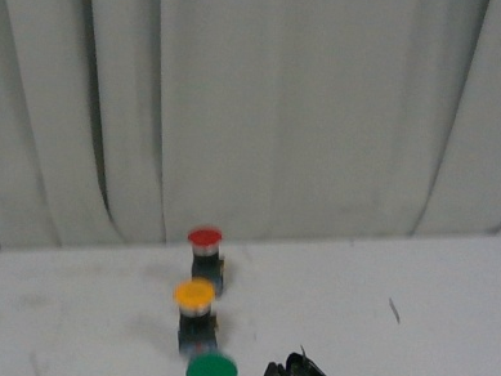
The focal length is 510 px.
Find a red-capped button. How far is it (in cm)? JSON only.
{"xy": [202, 237], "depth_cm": 57.3}
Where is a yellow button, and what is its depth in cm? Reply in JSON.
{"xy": [193, 295], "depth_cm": 47.2}
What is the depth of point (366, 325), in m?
0.55
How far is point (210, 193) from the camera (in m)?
0.66
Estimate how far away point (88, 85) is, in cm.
56.4
